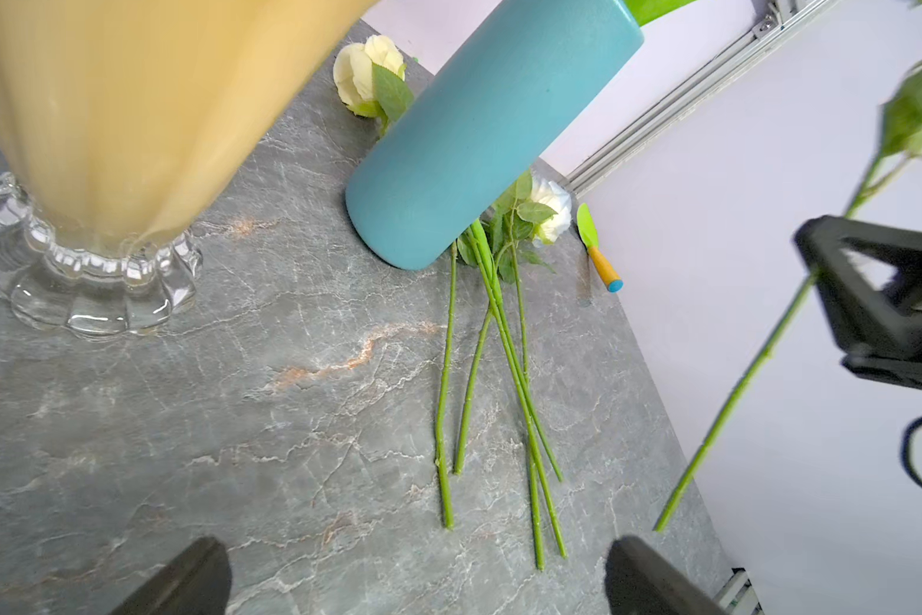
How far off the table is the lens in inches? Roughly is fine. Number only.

9

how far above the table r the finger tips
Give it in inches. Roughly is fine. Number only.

5

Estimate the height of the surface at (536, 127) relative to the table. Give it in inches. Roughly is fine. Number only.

6

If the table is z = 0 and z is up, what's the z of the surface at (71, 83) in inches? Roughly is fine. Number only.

5

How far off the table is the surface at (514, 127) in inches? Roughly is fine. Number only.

6

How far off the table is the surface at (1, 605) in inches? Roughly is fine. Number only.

0

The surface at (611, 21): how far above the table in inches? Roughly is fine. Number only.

8

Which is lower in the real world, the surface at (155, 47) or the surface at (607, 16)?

surface at (155, 47)

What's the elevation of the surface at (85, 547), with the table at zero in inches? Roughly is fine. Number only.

0

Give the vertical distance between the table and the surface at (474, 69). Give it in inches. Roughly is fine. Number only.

6

